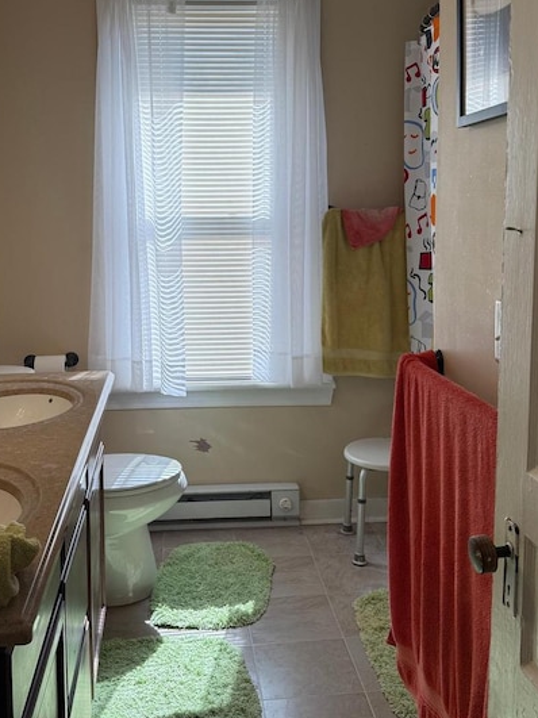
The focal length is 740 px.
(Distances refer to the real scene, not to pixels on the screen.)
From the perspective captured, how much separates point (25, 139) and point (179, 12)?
82 centimetres

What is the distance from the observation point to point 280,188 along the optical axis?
3027 millimetres

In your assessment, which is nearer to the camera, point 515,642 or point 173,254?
point 515,642

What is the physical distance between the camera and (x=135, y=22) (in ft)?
9.33

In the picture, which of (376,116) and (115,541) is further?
(376,116)

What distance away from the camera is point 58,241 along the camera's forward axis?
3.02 meters

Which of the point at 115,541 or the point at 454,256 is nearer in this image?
the point at 454,256

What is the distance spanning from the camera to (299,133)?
9.77ft

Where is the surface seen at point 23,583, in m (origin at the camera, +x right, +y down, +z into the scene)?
(-0.36, 0.32, 1.08)

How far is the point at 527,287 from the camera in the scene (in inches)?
41.1

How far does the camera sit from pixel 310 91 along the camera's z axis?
295 centimetres

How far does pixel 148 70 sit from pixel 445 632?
7.54 feet

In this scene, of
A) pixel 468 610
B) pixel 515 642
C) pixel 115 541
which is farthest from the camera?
pixel 115 541

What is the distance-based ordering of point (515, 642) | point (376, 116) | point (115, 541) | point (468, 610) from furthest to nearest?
point (376, 116), point (115, 541), point (468, 610), point (515, 642)

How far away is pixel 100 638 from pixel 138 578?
0.36 m

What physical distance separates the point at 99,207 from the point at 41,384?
106 centimetres

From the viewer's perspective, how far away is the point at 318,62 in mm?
2956

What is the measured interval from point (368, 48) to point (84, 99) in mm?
1209

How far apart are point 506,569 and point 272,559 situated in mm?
2004

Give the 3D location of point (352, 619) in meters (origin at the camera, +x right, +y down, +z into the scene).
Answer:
(0.28, 0.89, 2.67)

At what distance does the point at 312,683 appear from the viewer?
2.33m

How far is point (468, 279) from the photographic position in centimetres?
167

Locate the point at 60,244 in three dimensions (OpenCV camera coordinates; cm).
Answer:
(-88, -48, 302)
